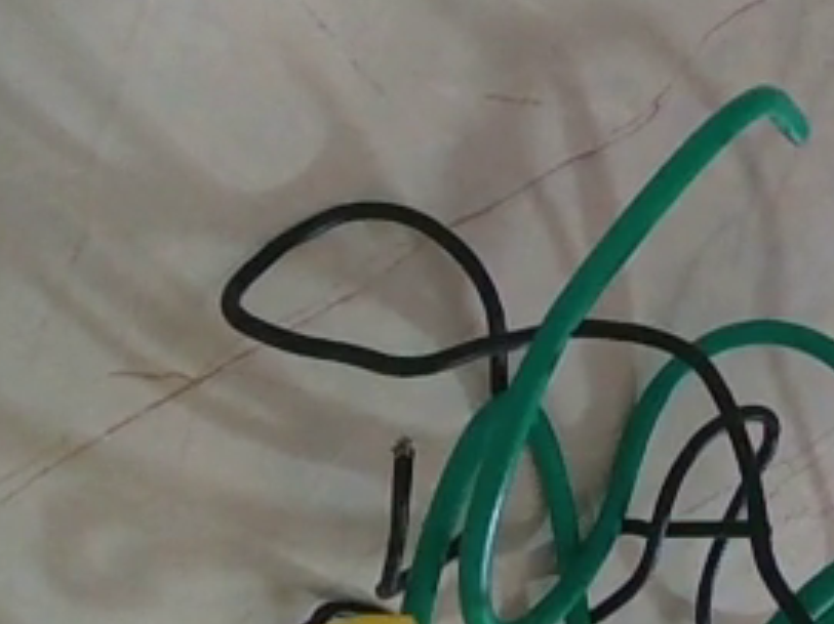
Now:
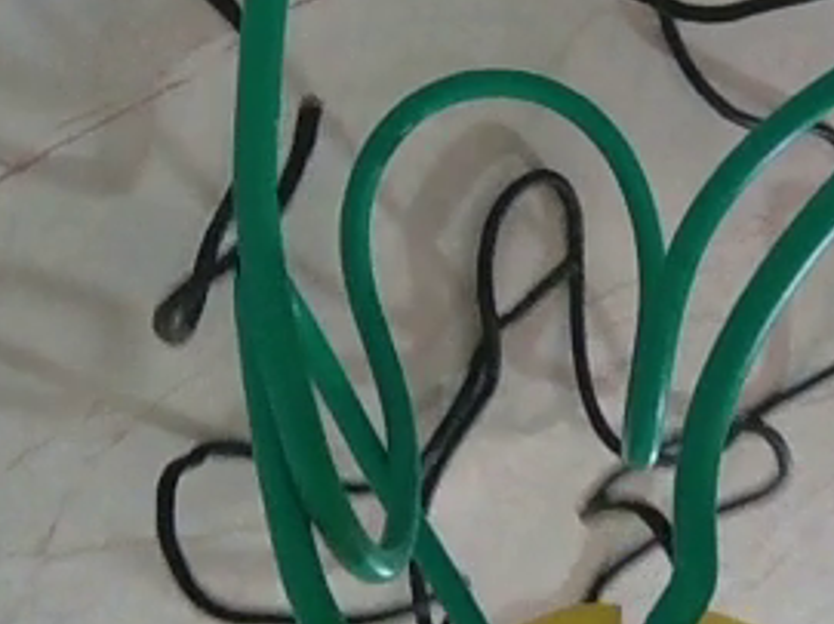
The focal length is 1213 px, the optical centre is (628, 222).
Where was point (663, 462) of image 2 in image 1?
out of view
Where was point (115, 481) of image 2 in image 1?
out of view
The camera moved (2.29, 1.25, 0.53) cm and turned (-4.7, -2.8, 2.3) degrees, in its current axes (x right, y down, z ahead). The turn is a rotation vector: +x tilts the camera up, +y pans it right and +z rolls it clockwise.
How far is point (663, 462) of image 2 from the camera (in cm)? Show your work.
Same point in image 1: out of view, so can't triangulate
Depth by eye ≈ 15.7 cm
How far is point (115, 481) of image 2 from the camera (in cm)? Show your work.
Same point in image 1: out of view, so can't triangulate
Depth by eye ≈ 12.5 cm
